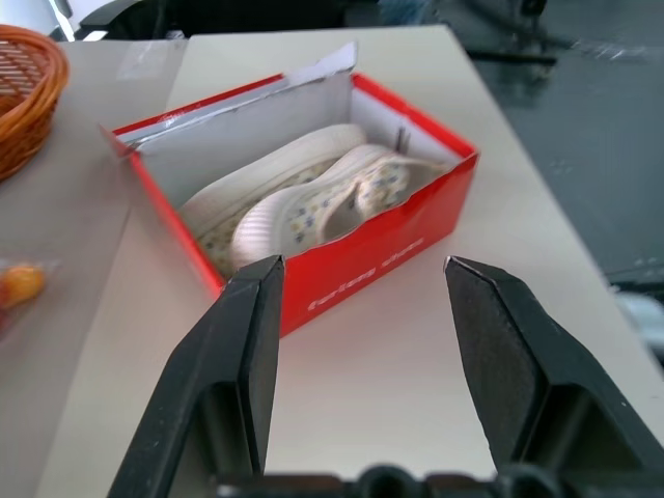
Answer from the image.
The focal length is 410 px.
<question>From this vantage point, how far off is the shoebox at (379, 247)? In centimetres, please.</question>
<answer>24.1</answer>
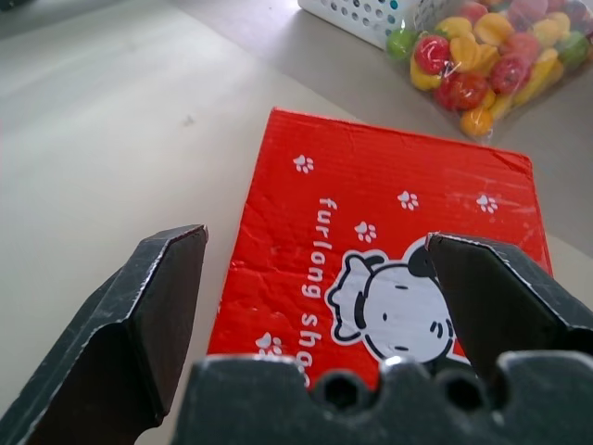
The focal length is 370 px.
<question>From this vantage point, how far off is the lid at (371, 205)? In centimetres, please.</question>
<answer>16.4</answer>
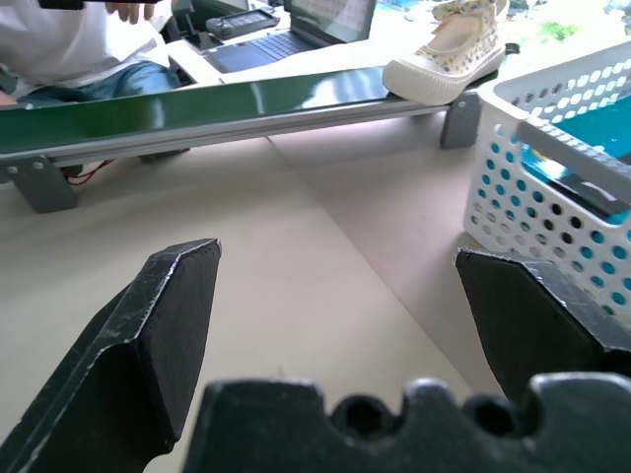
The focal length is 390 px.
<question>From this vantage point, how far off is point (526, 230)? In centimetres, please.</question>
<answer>27.9</answer>
